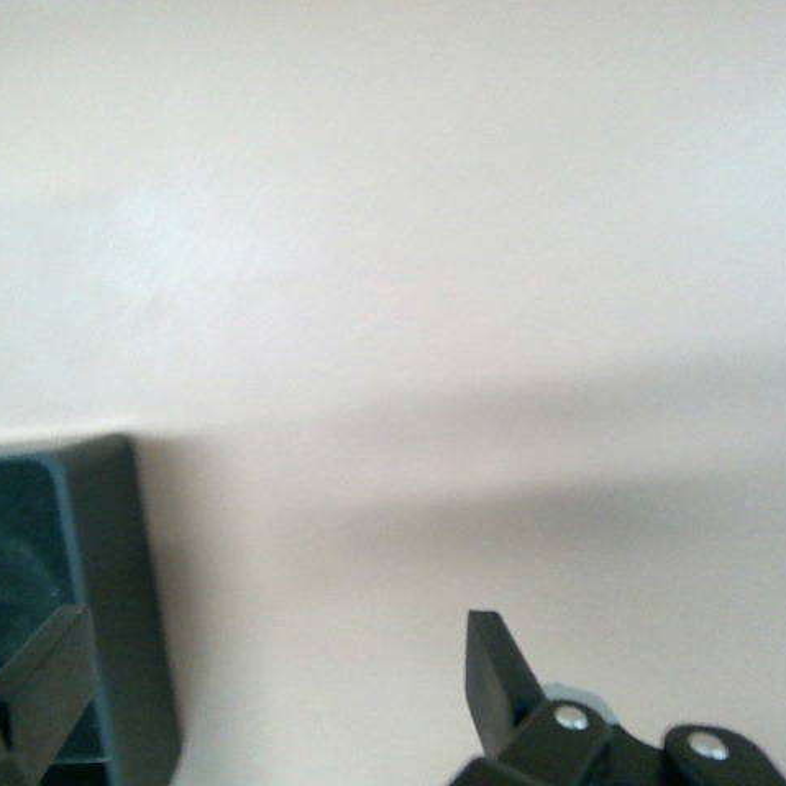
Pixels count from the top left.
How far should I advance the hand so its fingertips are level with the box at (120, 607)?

roughly 16.8 centimeters

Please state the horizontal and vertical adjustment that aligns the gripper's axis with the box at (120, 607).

left by 9.9 centimeters / down by 7.4 centimeters

